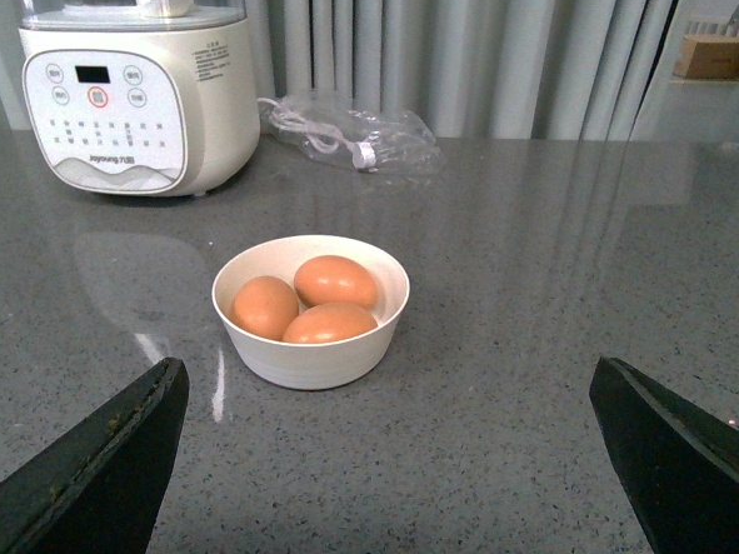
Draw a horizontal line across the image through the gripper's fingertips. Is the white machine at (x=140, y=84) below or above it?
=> Above
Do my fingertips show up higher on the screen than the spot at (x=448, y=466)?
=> Yes
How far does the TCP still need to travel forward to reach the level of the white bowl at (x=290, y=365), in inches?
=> 5.1 inches
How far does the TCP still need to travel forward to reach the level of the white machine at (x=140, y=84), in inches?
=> 14.7 inches
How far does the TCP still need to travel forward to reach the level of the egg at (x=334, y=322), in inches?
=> 5.8 inches
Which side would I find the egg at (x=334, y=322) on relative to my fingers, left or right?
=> Left
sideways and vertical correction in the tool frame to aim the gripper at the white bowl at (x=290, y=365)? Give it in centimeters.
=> 3.5 centimeters left, then 11.5 centimeters down
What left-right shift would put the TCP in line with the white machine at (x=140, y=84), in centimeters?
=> 18.3 centimeters left
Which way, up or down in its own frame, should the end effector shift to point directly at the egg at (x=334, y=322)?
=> Down
